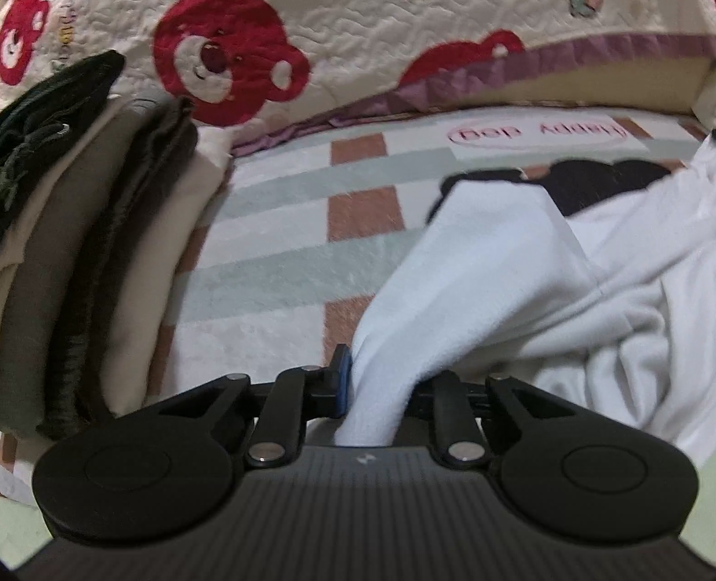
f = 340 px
What is the depth value of point (244, 54)? Reply in plain English.
Point (244, 54) lies at roughly 358 mm from the camera.

What is the depth value of point (350, 74)? Reply in plain English.
Point (350, 74) lies at roughly 393 mm from the camera.

What is the depth value of point (146, 209)? Reply in plain English.
Point (146, 209) lies at roughly 254 mm from the camera.

